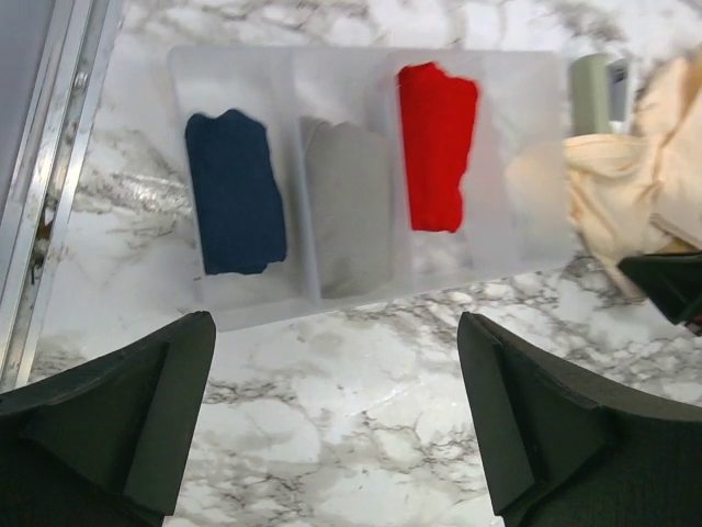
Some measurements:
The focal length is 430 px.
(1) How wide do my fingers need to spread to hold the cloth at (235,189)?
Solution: roughly 5.4 cm
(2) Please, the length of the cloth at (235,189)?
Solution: roughly 10.8 cm
